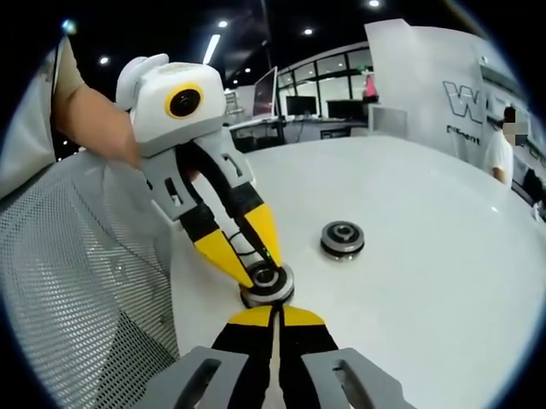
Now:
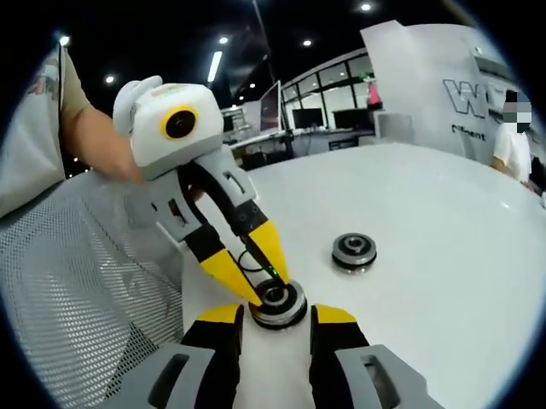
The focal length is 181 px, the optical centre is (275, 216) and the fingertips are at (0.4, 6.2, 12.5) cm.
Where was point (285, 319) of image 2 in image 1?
[274, 300]
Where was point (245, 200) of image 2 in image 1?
[242, 182]
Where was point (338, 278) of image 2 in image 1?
[325, 264]
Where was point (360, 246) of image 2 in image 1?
[348, 234]
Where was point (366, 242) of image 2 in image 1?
[354, 231]
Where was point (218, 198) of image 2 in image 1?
[215, 179]
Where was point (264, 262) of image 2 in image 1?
[258, 244]
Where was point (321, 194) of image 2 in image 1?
[312, 181]
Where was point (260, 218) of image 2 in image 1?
[256, 201]
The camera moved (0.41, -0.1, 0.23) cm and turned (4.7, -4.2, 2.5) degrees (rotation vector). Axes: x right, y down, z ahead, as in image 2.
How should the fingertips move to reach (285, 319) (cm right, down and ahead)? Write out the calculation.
Match in image 1: (274, 300)
Lens distortion: too large to triangulate
Depth ~ 10.7 cm
Right of the camera ~ 0.7 cm
Down from the camera ~ 6.9 cm
From the fingertips = (right, down, depth) - fingertips = (0.7, 6.9, 10.7) - (0.4, 6.2, 12.5) = (0.3, 0.7, -1.8) cm
If I closed now, would that point be between the fingertips? yes
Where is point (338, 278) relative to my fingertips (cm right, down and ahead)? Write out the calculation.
Match in image 1: (325, 264)
Lens distortion: small
Corrected for the turn = (325, 264) rotated by (-4.7, 4.2, -2.5) degrees = (344, 279)
Parallax in x = 344 - 338 = 6 px, too small to triangulate
Depth ~ 14.7 cm
Right of the camera ~ 5.6 cm
Down from the camera ~ 5.5 cm
From the fingertips = (right, down, depth) - fingertips = (5.6, 5.5, 14.7) - (0.4, 6.2, 12.5) = (5.2, -0.7, 2.2) cm
If I closed now, would that point be between the fingertips? no
